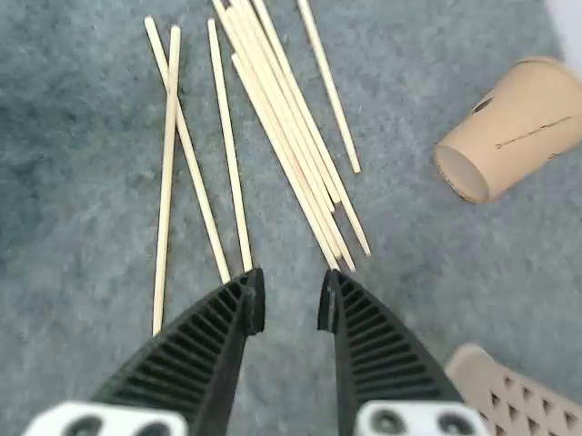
Tell me by how much the spot at (521, 201) is farther from the camera than the cup located at (509, 127). (in mm) Answer: 73
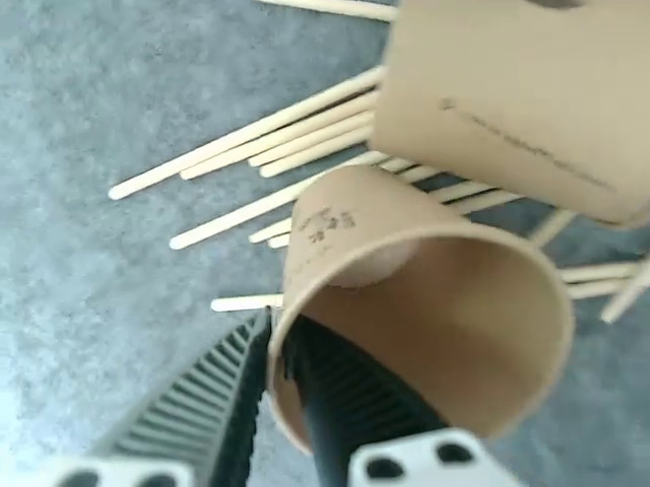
Tell me by how much the spot at (298, 159) is farther from the camera than the spot at (626, 80). (in mm) Answer: 73
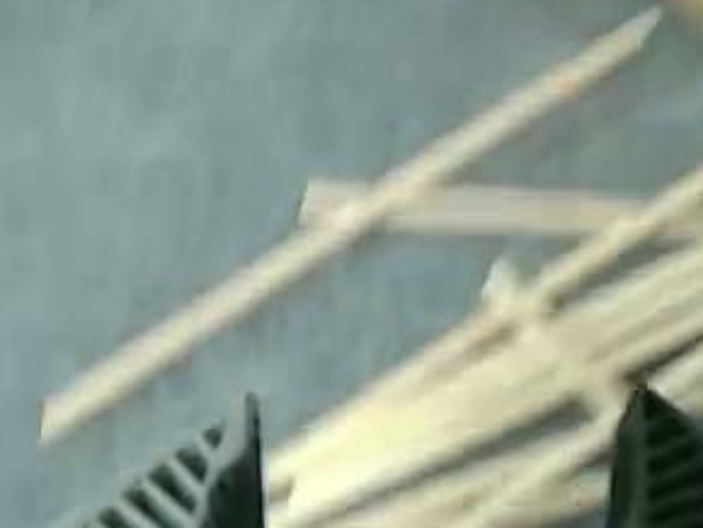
Tell me by how much the spot at (32, 265) is farther from the camera than the spot at (469, 366). (in mm) Answer: 51
